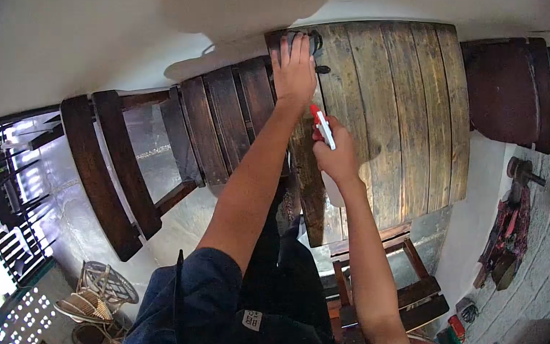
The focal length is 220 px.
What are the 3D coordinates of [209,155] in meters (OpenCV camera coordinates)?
(-0.260, -0.064, 0.861)

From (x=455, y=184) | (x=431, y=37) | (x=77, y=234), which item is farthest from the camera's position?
(x=77, y=234)

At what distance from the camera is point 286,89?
1.395ft

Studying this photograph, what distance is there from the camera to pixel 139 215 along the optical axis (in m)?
0.569

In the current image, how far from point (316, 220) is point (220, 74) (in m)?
0.603

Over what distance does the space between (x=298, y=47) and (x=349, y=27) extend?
15.2 cm

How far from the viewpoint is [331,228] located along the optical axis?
616mm

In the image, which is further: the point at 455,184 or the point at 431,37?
the point at 455,184

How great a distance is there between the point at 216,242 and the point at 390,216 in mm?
561

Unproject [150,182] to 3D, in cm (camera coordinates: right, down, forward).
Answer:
(-82.8, 8.0, 132.2)

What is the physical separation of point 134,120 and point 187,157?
2.128 ft

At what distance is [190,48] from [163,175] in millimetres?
1042

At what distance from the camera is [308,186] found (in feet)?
1.880

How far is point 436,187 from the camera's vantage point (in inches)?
22.81

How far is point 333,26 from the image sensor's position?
1.436 ft

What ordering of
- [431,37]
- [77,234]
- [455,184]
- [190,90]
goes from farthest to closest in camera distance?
[77,234], [190,90], [455,184], [431,37]

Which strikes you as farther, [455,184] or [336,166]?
[455,184]

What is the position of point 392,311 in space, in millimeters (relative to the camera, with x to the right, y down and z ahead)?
(183, 220, 262)

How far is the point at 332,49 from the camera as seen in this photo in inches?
18.02

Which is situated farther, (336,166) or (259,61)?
(259,61)

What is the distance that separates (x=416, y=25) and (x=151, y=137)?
1.432 m

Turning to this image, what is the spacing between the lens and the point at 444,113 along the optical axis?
0.499m

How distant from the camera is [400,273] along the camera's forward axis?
1.601 meters
